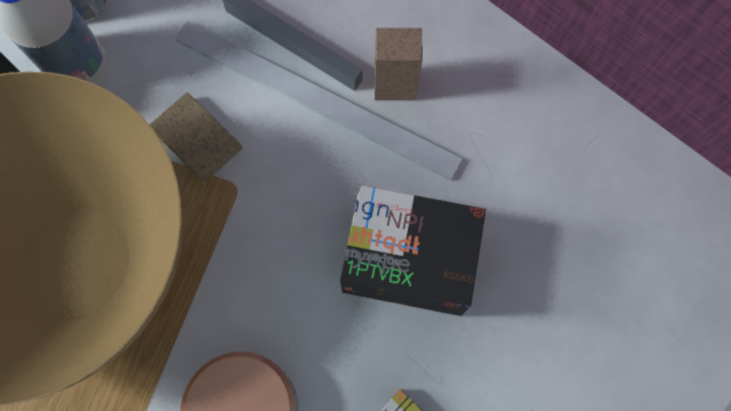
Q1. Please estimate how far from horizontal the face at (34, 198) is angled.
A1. Approximately 45°

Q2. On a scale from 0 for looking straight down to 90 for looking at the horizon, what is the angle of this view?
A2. Approximately 16°

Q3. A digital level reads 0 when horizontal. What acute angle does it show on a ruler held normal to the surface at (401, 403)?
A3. Approximately 90°

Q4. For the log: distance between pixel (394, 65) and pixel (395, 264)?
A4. Approximately 16.0 cm

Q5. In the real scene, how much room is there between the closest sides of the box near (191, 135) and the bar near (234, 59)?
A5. Approximately 4.2 cm

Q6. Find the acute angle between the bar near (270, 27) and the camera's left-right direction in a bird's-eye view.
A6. Approximately 34°

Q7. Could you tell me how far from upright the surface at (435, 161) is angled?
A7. Approximately 89°

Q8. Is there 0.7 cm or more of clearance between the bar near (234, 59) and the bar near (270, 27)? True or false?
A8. True

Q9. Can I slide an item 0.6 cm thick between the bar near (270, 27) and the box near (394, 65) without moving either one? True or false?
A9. True

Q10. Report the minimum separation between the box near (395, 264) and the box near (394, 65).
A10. Approximately 9.8 cm

